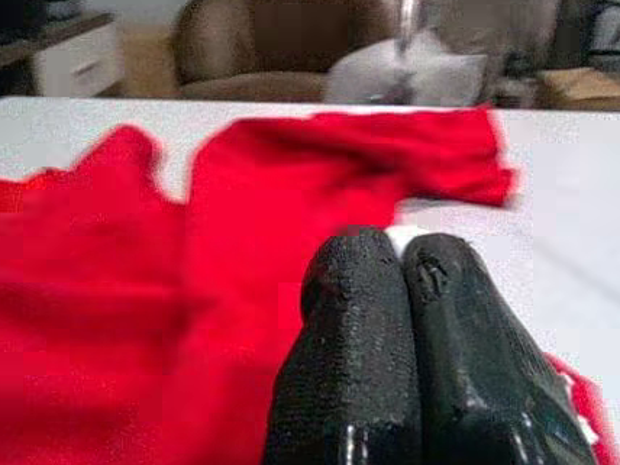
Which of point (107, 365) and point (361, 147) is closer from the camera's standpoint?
point (107, 365)

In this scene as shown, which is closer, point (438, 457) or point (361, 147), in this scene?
point (438, 457)

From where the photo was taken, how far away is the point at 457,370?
0.064m

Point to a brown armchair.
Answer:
(283, 36)

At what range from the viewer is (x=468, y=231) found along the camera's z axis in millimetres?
445

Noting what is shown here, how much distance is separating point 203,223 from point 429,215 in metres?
0.225

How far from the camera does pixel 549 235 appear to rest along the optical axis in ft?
1.426

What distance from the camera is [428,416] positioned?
0.063 metres

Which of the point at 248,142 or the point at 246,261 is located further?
the point at 248,142

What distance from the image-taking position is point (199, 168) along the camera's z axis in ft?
1.267

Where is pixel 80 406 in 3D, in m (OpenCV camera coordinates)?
(-0.071, 0.054, 0.193)

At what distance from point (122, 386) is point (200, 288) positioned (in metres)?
0.048

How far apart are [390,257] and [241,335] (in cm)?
11.8

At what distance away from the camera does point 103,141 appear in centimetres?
35.1

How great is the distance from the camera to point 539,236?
1.420 feet

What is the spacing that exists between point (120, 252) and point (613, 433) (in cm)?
23.6

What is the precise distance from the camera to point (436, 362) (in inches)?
2.60

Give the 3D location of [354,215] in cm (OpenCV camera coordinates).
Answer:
(3.2, -1.2, 43.0)
